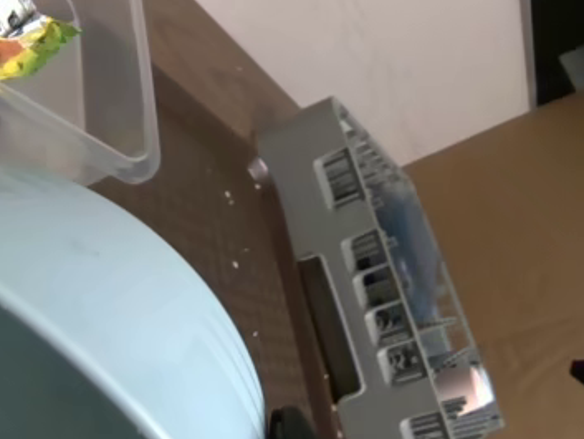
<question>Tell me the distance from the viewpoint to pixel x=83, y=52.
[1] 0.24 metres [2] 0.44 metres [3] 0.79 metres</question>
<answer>1</answer>
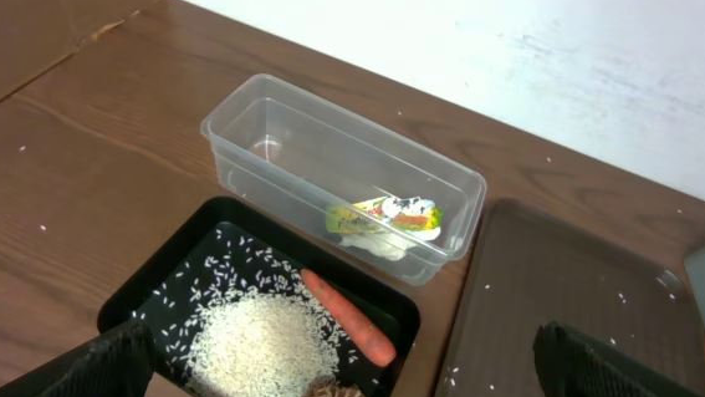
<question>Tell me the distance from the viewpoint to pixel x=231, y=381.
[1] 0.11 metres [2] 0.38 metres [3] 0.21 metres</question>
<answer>2</answer>
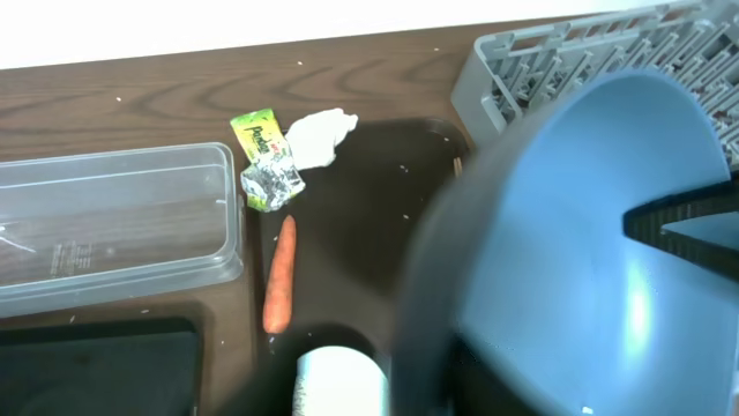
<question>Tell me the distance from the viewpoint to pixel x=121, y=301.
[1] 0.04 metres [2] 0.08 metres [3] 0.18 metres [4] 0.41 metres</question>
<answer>4</answer>
